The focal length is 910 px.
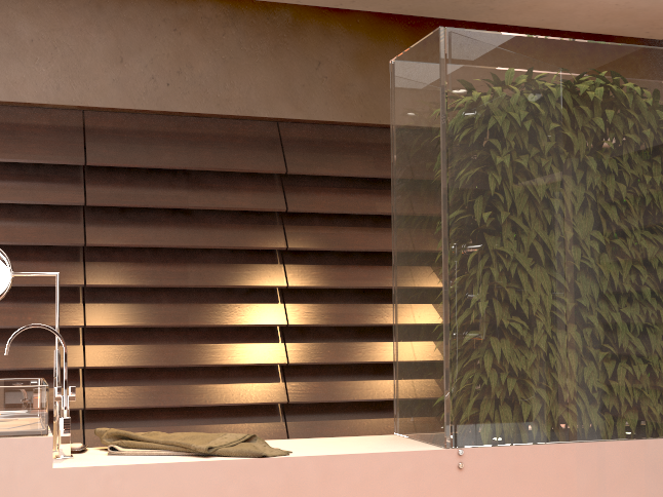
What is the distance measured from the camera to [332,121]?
15.5ft

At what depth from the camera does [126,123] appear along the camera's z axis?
4.40 m

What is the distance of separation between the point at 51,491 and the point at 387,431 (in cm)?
263

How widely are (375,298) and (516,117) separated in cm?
212

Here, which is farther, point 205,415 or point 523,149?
point 205,415

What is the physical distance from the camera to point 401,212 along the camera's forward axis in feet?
9.41

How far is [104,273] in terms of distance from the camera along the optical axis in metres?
4.21

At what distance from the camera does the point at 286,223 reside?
4583 millimetres

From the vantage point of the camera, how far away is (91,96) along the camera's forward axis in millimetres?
4304

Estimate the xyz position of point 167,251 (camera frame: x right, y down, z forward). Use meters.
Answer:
(-0.80, 0.01, 4.39)

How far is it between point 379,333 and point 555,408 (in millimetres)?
2066

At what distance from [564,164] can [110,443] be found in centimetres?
155

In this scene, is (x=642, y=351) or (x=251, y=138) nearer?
(x=642, y=351)

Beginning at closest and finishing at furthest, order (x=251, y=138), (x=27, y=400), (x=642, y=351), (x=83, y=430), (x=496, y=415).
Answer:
(x=27, y=400) < (x=496, y=415) < (x=642, y=351) < (x=83, y=430) < (x=251, y=138)

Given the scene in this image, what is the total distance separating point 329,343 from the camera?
4588mm

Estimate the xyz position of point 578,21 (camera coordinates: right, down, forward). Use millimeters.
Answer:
(1258, -1161, 4798)

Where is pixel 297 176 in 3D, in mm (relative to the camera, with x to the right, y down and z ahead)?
(-177, -368, 4654)

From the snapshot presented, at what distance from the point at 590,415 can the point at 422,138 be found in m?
0.96

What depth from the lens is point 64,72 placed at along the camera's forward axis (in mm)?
4270

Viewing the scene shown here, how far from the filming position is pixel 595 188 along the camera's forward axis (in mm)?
2789

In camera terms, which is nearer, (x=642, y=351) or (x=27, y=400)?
(x=27, y=400)

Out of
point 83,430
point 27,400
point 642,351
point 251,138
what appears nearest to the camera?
point 27,400

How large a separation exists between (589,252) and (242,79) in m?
2.34
